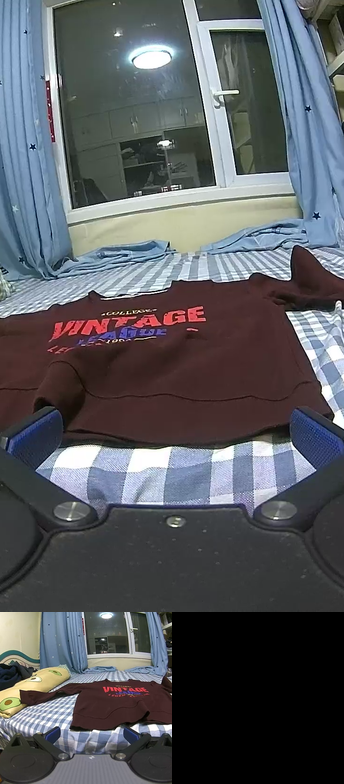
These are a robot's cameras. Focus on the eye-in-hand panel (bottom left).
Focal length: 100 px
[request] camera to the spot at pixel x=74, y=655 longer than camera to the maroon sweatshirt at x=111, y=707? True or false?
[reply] true
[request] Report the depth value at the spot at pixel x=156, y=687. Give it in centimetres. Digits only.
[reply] 54.8
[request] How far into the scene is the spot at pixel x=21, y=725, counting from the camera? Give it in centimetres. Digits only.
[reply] 30.2
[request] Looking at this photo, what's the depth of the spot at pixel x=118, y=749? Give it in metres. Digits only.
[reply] 0.208
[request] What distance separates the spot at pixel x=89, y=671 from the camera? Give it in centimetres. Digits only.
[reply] 150.4
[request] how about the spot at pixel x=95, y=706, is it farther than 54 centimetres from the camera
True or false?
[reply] false
